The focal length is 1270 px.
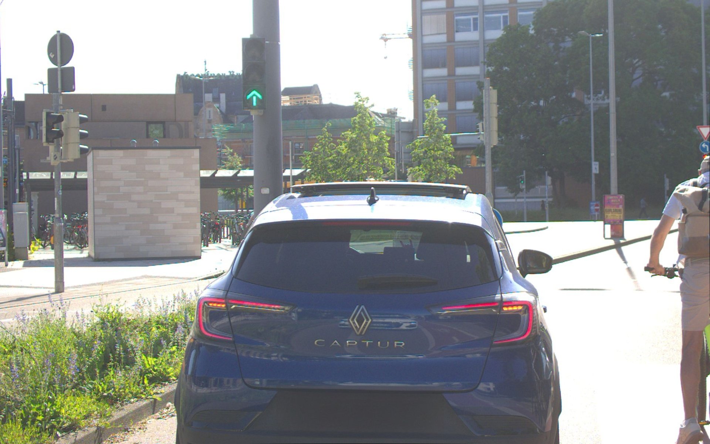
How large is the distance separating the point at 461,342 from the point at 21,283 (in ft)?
64.4

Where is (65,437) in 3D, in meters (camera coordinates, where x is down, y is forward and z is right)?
(1.26, 7.31, -1.66)

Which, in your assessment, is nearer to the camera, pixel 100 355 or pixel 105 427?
pixel 105 427

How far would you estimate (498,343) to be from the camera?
5.39 meters

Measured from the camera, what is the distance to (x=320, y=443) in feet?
17.6

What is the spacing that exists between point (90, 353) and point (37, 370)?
710 millimetres

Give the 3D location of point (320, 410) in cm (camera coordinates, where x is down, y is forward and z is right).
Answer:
(83, 551, -14)

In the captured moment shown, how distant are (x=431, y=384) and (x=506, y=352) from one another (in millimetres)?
358

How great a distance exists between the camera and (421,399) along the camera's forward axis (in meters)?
5.32

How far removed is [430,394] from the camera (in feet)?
17.4

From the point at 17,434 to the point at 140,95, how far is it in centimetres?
6373

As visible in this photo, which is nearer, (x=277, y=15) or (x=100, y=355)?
(x=100, y=355)

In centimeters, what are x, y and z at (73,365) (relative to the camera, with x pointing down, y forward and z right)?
(106, 917, -202)

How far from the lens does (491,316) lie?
5.39 m

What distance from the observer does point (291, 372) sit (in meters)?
5.41

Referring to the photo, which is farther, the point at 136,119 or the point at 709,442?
the point at 136,119

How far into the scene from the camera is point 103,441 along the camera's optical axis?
7554mm

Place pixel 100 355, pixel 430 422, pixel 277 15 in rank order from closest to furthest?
1. pixel 430 422
2. pixel 100 355
3. pixel 277 15

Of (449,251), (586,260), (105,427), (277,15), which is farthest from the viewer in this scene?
(586,260)

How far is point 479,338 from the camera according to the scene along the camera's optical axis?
212 inches

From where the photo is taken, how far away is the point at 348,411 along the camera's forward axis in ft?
18.1

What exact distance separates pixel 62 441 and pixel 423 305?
9.20 ft

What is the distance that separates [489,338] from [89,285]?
18990 mm
